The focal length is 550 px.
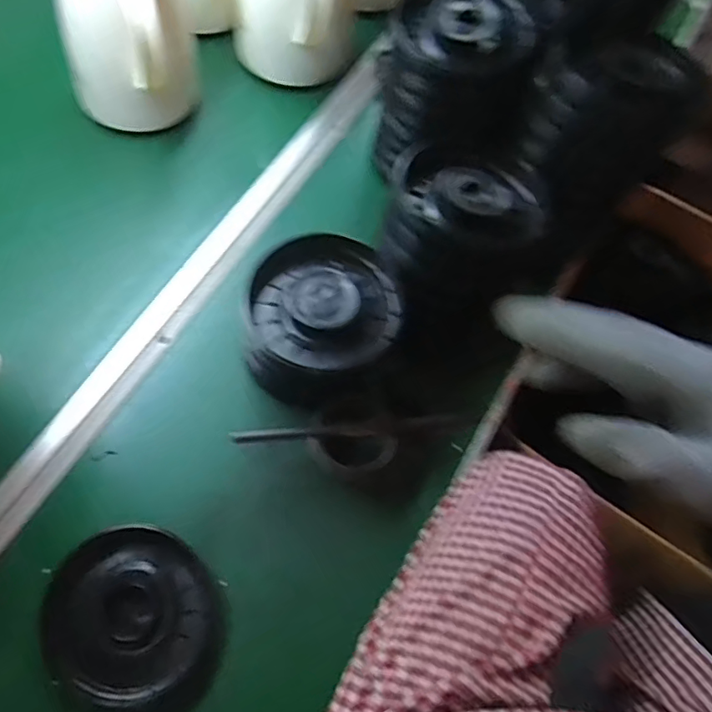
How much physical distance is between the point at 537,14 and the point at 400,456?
0.51 m

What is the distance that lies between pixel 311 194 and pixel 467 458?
356mm

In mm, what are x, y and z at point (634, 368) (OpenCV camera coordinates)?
(125, 6, 275)

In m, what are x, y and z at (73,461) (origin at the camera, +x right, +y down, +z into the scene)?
(-0.273, 0.102, 0.496)

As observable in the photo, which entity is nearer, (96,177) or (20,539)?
(20,539)

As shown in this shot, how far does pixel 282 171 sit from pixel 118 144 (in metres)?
0.20

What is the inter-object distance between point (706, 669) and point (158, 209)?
0.72m

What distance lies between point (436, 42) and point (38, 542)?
63.8 cm

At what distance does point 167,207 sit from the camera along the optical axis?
2.146ft

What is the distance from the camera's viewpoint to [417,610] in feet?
1.50

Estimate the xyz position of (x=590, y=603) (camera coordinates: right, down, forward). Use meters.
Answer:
(0.187, 0.203, 0.478)

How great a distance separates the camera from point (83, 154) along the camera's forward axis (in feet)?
2.01

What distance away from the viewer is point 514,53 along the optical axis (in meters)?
0.59

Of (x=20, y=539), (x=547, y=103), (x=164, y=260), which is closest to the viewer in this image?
(x=20, y=539)

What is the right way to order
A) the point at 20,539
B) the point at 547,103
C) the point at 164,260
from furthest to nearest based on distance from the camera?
the point at 164,260, the point at 547,103, the point at 20,539

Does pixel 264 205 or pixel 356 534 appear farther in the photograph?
pixel 264 205

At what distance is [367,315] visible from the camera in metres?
0.50

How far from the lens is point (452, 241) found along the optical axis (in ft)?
1.75

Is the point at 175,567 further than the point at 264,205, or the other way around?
the point at 264,205

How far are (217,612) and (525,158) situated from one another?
533 mm

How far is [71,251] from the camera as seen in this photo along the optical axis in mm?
607

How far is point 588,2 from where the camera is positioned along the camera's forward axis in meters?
0.62

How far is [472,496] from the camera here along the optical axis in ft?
1.74
